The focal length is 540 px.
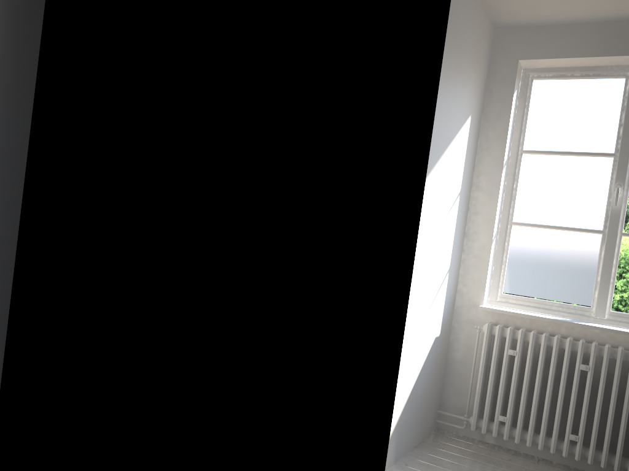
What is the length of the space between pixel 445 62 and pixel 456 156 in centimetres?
56

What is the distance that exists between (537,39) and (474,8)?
0.57 metres

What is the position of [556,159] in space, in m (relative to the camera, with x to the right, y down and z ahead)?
(1.52, -0.61, 3.41)

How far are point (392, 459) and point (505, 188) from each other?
1847 mm

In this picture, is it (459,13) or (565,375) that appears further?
(565,375)

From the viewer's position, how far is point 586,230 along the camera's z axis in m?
3.30

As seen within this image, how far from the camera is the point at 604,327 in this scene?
301cm

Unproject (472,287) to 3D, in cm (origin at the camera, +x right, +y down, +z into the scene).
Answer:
(100, 20, 345)

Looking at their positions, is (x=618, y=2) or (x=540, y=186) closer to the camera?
(x=618, y=2)

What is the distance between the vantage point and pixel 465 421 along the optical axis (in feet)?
11.0

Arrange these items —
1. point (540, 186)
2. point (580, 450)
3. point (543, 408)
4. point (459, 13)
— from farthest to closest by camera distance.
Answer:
point (540, 186)
point (543, 408)
point (580, 450)
point (459, 13)

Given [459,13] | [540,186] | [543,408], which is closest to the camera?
[459,13]

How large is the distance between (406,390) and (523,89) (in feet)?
6.82

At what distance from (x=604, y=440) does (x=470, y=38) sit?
7.58 feet

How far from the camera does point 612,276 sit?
3.22 metres

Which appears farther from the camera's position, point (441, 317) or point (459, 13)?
point (441, 317)

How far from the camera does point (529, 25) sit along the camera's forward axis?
332 cm

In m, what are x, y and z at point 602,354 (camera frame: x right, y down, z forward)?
(1.58, 0.54, 2.99)

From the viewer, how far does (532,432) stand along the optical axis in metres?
3.11

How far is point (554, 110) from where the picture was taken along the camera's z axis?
11.2 feet

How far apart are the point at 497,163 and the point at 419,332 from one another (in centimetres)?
125

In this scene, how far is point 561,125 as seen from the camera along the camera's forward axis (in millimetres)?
3405

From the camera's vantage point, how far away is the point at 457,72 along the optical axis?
9.45 ft
